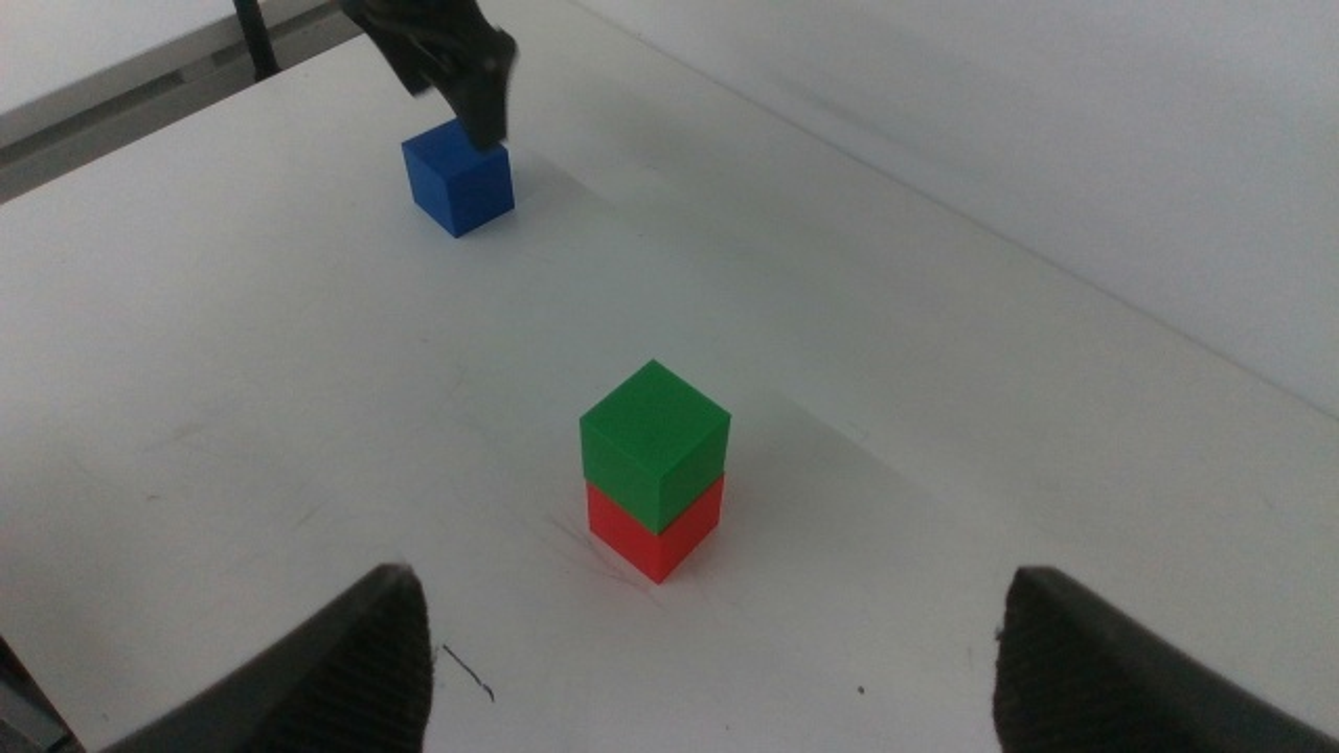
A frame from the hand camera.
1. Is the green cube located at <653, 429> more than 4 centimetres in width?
Yes
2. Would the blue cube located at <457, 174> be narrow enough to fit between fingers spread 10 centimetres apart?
Yes
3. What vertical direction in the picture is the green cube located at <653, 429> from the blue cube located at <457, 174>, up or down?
Down
